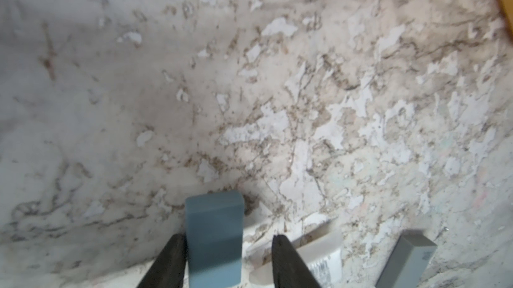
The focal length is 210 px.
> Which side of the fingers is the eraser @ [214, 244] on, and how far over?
left: 0.6cm
